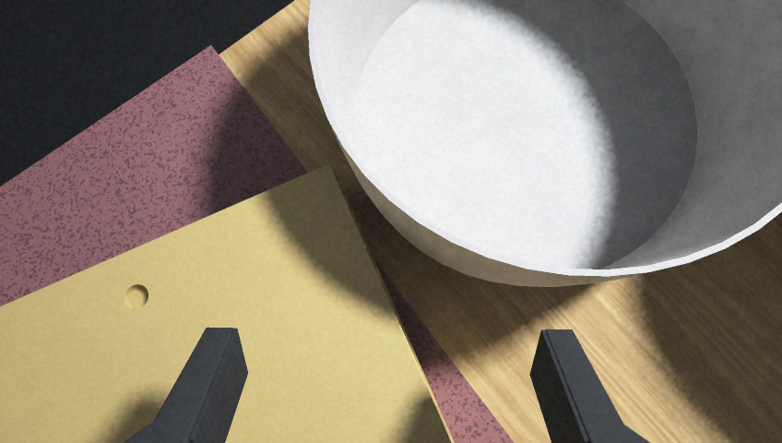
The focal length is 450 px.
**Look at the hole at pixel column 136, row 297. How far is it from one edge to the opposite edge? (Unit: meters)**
0.01 m.

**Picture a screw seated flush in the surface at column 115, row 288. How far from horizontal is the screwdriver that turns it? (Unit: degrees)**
90°.

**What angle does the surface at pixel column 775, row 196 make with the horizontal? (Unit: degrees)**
90°.

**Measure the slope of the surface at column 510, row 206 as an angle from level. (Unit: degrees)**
0°.

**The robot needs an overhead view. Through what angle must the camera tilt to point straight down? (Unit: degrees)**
14°.

